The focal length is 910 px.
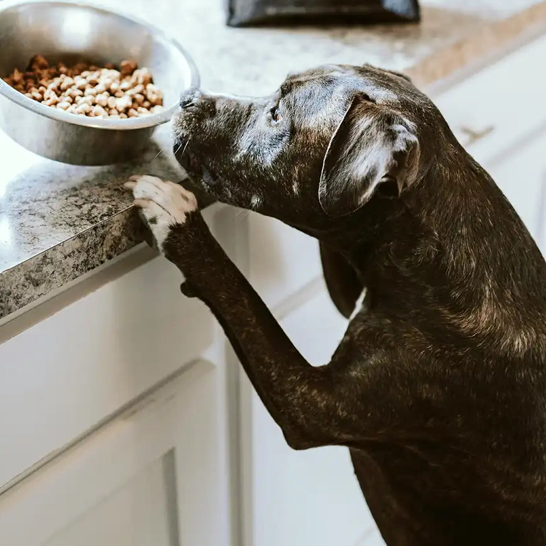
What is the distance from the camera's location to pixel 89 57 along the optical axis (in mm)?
1295

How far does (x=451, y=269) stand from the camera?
114 centimetres

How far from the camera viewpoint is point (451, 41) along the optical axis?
1.51 meters

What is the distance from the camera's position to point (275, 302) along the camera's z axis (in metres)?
1.38

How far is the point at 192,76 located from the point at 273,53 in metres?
0.29

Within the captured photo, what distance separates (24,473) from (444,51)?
0.92m

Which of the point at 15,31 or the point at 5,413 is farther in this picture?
the point at 15,31

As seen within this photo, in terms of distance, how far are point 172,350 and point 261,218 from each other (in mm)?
222

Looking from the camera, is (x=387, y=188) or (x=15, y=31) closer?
(x=387, y=188)

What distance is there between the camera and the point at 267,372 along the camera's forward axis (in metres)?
1.16

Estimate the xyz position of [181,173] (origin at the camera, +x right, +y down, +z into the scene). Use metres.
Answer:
(-0.12, -0.13, 1.16)

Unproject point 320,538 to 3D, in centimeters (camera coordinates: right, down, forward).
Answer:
(9, 50, 172)

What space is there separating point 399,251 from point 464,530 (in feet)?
1.55

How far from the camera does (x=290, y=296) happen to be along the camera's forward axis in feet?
4.63

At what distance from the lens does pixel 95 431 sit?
1.16 metres

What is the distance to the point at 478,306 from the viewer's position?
1.15 metres

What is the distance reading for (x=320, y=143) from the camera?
3.67ft

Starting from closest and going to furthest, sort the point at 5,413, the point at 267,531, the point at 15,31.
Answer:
the point at 5,413
the point at 15,31
the point at 267,531

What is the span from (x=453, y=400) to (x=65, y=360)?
1.62ft

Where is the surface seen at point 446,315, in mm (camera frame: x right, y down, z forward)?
(219, 54, 1150)

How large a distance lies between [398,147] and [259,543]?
2.74 feet

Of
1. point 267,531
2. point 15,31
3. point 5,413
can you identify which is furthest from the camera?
point 267,531

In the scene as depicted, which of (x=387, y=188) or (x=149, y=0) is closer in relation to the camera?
(x=387, y=188)
